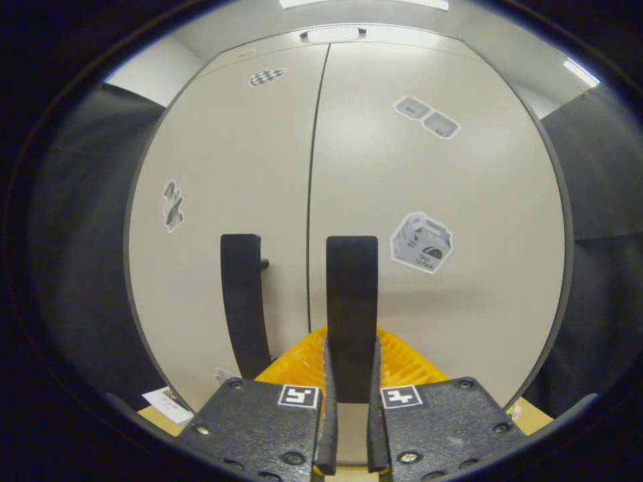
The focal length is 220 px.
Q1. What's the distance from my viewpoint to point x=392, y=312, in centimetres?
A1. 14.5 centimetres

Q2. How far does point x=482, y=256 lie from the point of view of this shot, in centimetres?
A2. 13.2 centimetres

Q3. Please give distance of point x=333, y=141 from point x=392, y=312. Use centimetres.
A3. 16.1 centimetres

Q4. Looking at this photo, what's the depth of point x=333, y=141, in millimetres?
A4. 161 millimetres

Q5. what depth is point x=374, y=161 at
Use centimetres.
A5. 15.3 centimetres

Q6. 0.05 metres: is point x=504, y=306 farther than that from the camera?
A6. Yes

